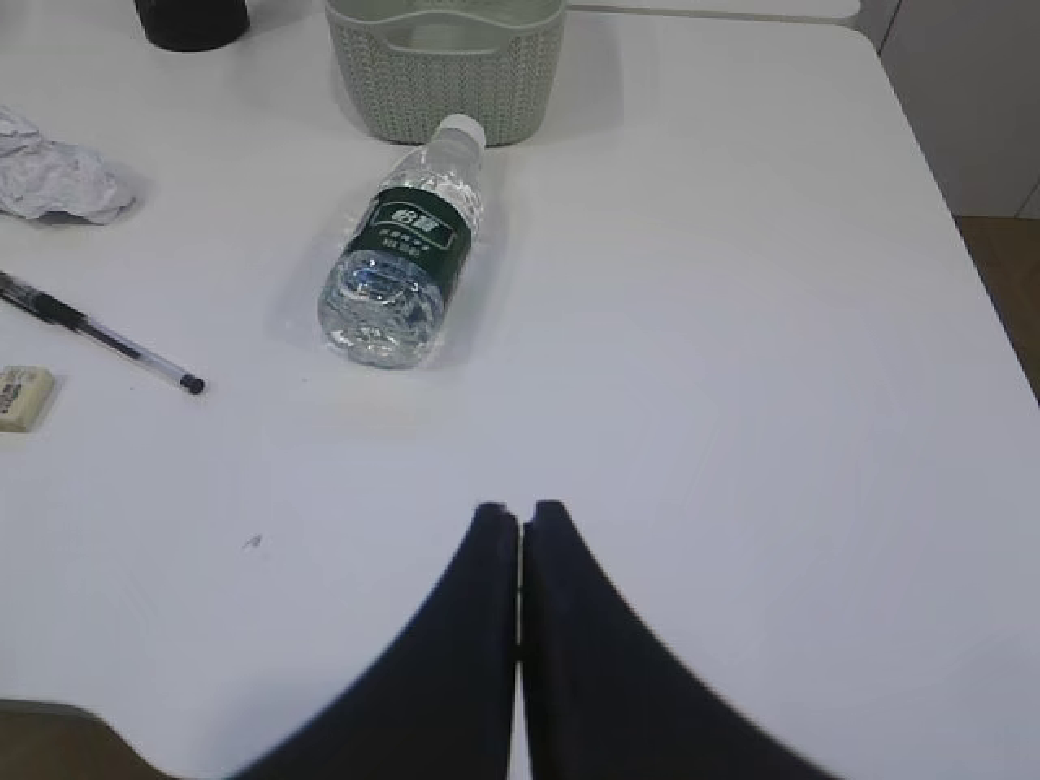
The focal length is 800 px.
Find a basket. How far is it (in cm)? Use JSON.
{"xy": [449, 65], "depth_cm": 49.1}
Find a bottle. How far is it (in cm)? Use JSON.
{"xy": [405, 259], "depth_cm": 39.9}
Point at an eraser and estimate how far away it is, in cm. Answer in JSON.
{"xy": [21, 398], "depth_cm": 38.8}
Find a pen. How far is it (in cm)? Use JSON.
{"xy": [99, 337], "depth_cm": 42.5}
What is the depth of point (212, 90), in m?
0.581
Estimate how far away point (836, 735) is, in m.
0.316
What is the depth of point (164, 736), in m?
0.307
